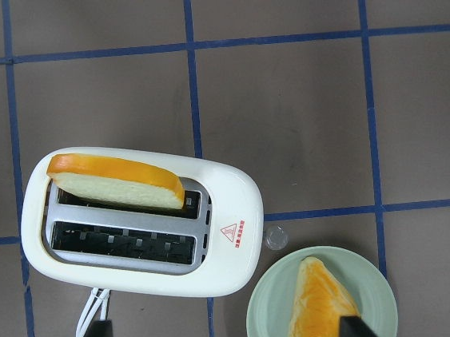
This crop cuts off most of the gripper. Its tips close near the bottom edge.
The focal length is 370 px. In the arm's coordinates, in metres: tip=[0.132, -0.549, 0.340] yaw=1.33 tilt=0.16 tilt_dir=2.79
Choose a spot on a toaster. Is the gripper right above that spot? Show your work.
Toaster: at (198, 249)
Where the gripper would land: (206, 264)
Offset right in the image ≈ -0.007 m
Offset up in the image ≈ 0.014 m
Image right, in the arm's axes = (cos(yaw), sin(yaw)) = (cos(1.33), sin(1.33)) = (0.238, 0.971)
Image up, in the arm's axes = (-sin(yaw), cos(yaw)) = (-0.971, 0.238)
Move = offset right · image right + offset up · image up = -0.007 · (0.238, 0.971) + 0.014 · (-0.971, 0.238) = (-0.015, -0.003) m
New position = tip + move = (0.132, -0.549) + (-0.015, -0.003) = (0.117, -0.552) m
Length of the move = √((-0.015)² + (-0.003)²) = 0.015 m
Lined up (within 0.02 m)? 0.015 < 0.02, so yes
